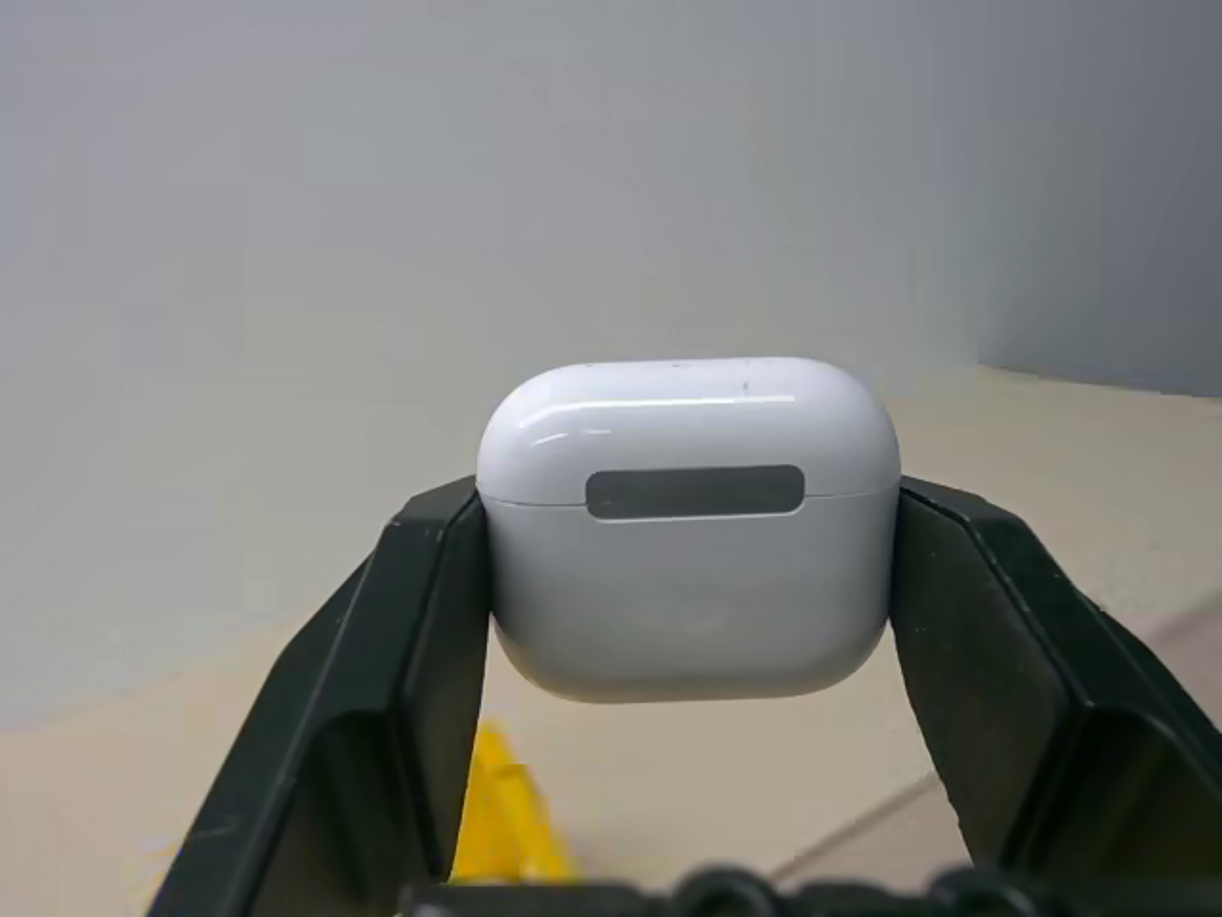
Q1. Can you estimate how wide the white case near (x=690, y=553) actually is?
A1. 4.7 centimeters, roughly.

